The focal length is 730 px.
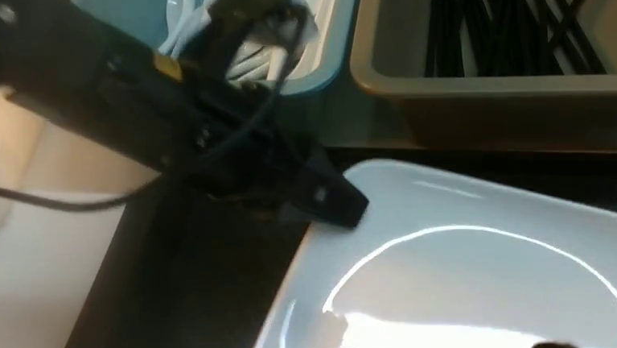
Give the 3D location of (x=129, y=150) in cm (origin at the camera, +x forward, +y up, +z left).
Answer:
(36.2, 1.2, 8.8)

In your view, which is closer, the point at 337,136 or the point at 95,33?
the point at 95,33

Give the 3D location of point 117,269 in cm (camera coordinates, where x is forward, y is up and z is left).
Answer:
(48.2, -6.3, 12.6)

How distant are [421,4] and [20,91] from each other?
1.221 feet

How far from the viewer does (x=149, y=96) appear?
35.1 centimetres

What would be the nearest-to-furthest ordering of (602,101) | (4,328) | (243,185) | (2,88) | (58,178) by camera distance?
(2,88), (243,185), (602,101), (4,328), (58,178)

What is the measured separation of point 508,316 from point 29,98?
0.290m

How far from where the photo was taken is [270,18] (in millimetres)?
419

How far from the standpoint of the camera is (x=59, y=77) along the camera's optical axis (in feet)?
1.085

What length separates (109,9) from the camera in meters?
0.612

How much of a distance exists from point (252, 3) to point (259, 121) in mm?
72

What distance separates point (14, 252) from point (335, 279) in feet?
0.833

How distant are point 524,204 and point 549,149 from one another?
0.199 ft

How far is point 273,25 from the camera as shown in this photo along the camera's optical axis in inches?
16.83

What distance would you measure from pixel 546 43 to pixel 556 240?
0.185 meters

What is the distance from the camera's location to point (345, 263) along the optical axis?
0.468 m

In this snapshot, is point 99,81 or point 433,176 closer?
point 99,81

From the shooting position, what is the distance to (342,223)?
0.435 meters

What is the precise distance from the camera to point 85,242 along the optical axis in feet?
1.783

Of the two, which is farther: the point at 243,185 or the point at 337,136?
the point at 337,136

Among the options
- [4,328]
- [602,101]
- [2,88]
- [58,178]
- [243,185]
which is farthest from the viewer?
[58,178]

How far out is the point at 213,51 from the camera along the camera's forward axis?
395 mm

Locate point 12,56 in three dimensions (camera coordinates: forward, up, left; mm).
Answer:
(317, 49, 125)
